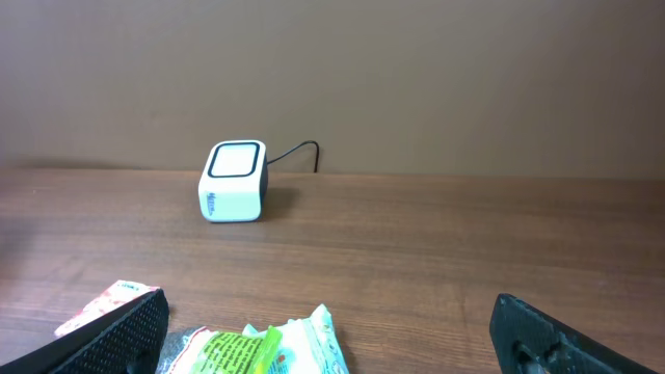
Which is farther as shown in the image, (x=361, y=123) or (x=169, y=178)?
(x=169, y=178)

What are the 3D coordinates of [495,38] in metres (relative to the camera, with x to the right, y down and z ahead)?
(0.252, -0.224, 0.509)

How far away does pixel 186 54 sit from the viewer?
59.0 cm

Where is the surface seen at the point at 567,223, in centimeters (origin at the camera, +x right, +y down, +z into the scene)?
(32.4, 5.1, 45.4)

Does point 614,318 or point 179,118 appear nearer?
point 614,318

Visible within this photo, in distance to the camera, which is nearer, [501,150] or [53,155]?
[501,150]

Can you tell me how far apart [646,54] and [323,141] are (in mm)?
505

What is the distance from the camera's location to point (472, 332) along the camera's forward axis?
12.01 inches

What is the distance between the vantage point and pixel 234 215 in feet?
1.612

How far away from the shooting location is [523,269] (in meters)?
0.377

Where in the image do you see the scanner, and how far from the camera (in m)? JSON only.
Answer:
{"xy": [234, 182], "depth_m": 0.482}

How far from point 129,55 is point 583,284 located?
2.495ft

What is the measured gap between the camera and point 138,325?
0.081 metres

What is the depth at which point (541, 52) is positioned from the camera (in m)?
0.507

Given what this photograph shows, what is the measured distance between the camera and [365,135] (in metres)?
0.607

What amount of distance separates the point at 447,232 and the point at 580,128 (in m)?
0.313

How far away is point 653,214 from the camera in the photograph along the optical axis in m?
0.465

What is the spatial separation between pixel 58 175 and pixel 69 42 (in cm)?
27.2
